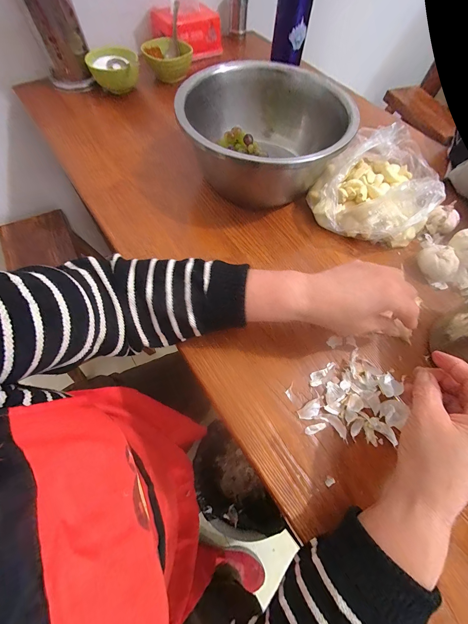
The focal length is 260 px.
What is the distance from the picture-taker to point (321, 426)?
0.292 m

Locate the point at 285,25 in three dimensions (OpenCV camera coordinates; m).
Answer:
(0.095, -0.531, 0.473)

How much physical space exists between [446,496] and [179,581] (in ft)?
1.465

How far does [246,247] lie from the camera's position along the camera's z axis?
0.412 m

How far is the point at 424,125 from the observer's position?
4.966 feet

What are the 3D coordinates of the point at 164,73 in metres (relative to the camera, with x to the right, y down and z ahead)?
(-0.161, -0.555, 0.596)

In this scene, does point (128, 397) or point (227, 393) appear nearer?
point (227, 393)

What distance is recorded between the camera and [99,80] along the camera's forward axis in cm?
57.4

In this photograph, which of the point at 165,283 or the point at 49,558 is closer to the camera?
the point at 49,558

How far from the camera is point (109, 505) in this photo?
0.675ft

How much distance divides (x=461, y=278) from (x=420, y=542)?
1.154 feet

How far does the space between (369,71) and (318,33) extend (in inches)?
14.95

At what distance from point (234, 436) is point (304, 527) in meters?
0.106

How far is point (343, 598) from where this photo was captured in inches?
7.37

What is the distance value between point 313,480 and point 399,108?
188.8 cm

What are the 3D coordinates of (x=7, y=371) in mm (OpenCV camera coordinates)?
(-167, 44, 188)

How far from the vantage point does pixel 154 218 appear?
0.426 meters

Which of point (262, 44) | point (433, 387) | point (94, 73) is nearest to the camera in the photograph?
point (433, 387)

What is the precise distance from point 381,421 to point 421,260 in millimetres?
247

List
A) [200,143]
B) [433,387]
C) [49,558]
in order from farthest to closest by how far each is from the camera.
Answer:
[200,143]
[433,387]
[49,558]

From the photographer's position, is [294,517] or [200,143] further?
[200,143]

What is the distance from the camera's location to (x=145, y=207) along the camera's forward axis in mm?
435

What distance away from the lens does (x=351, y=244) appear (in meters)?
0.415
